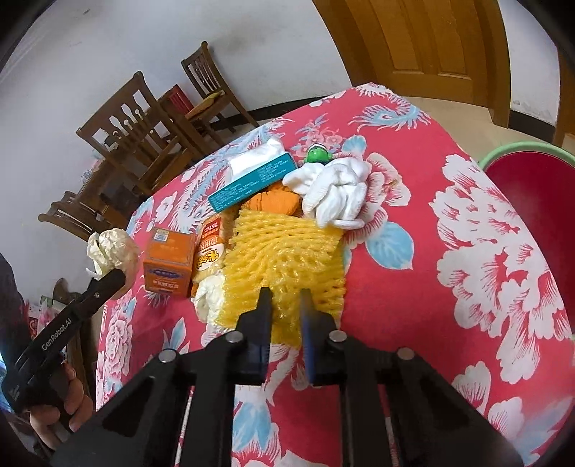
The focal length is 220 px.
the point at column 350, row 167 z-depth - 6.2 inches
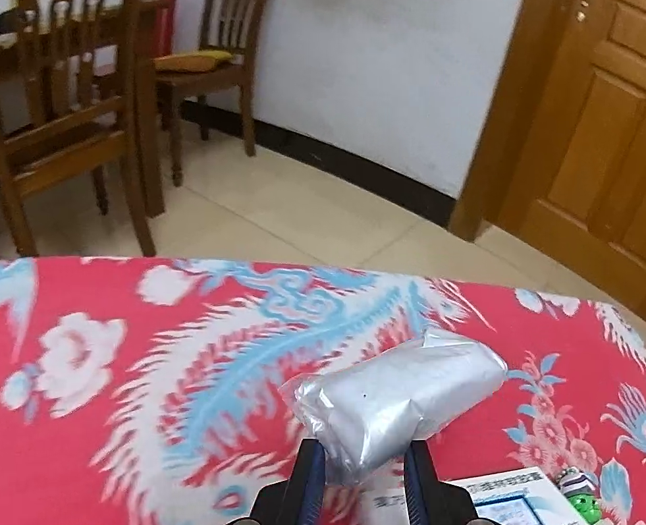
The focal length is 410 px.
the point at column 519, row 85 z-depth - 41.5 inches
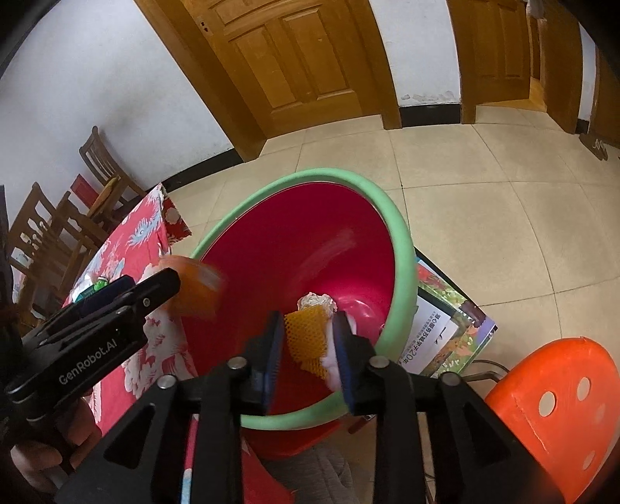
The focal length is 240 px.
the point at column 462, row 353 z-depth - 11.9 inches
